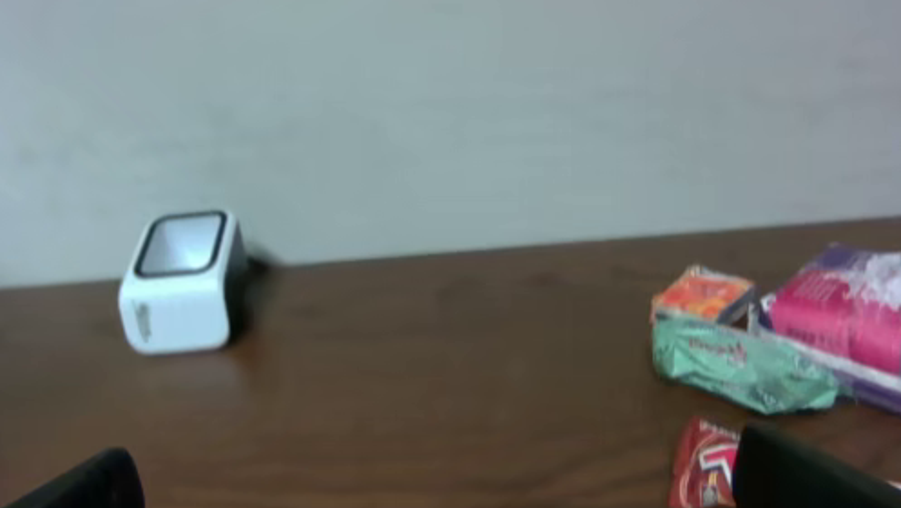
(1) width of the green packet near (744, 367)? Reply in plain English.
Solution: A grasp on the green packet near (744, 367) requires a jaw opening of about 0.042 metres.
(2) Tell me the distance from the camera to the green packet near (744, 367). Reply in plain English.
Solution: From the lens, the green packet near (744, 367) is about 0.376 metres away.
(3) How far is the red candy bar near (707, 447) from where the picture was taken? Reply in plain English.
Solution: The red candy bar near (707, 447) is at a depth of 0.311 metres.
